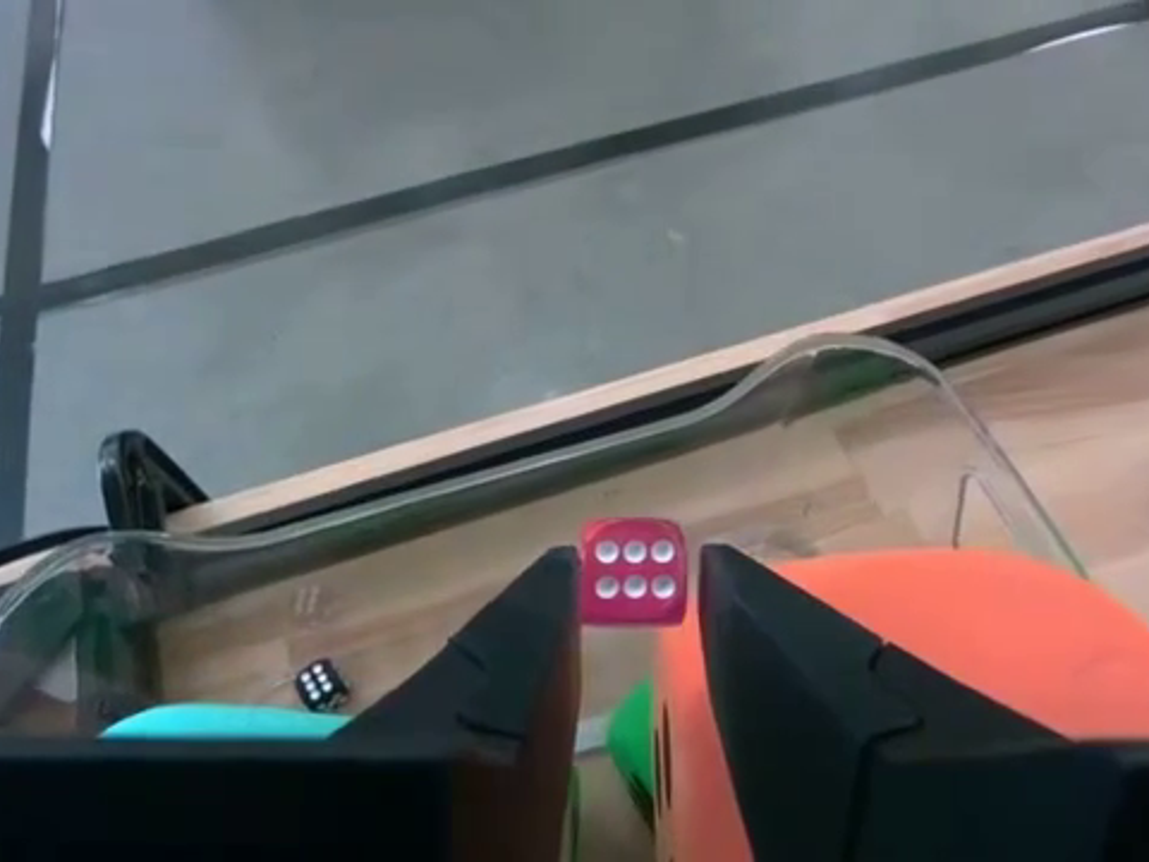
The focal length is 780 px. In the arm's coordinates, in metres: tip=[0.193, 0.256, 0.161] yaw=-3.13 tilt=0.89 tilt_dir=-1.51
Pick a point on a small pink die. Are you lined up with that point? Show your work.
Small pink die: pixel (633, 571)
Spot straight below the gripper: (645, 572)
Gap right in the image ≈ -0.002 m
Gap up in the image ≈ -0.002 m
Image right, in the arm's axes = (cos(yaw), sin(yaw)) = (cos(-3.13), sin(-3.13)) = (-1.000, -0.012)
Image up, in the arm's axes = (-sin(yaw), cos(yaw)) = (0.012, -1.000)
Move = gap right × image right + gap up × image up = -0.002 × (-1.000, -0.012) + (-0.002) × (0.012, -1.000) = (0.002, 0.002) m
Target = tip + move = (0.193, 0.256) + (0.002, 0.002) = (0.195, 0.258) m
Length of the move = √(0.002² + 0.002²) = 0.003 m
Lined up (within 0.02 m)? 0.003 < 0.02, so yes
